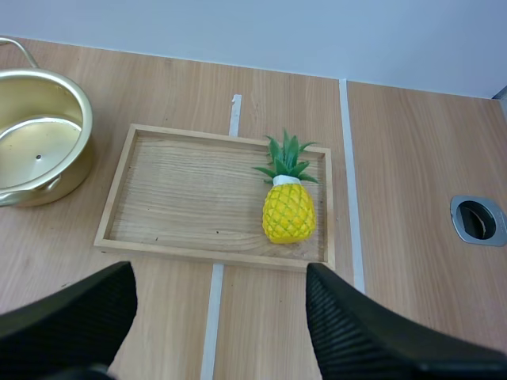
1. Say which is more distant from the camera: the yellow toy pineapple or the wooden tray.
wooden tray
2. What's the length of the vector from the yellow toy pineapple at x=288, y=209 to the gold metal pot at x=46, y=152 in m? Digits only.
0.304
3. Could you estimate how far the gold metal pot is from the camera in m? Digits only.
0.373
